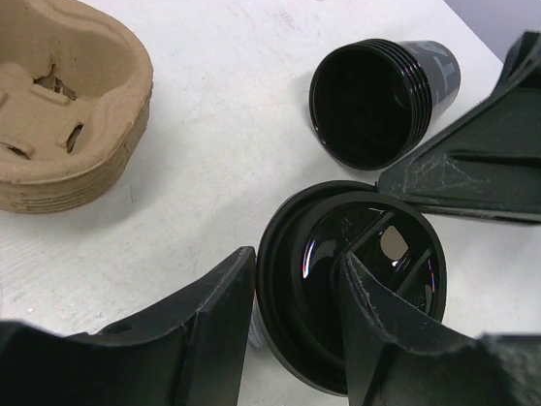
* **sideways move to the brown cup holder @ (76, 73):** left: 122 mm
* **distance camera to the brown cup holder @ (76, 73):** 203 mm
